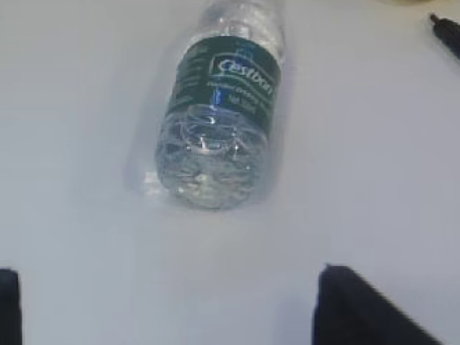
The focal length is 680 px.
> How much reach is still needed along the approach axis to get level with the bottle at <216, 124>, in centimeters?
Approximately 23.1 centimeters.
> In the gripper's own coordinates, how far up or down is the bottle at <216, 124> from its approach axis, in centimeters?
Down: 4.8 centimeters.
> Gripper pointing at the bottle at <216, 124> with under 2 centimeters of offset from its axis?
No.
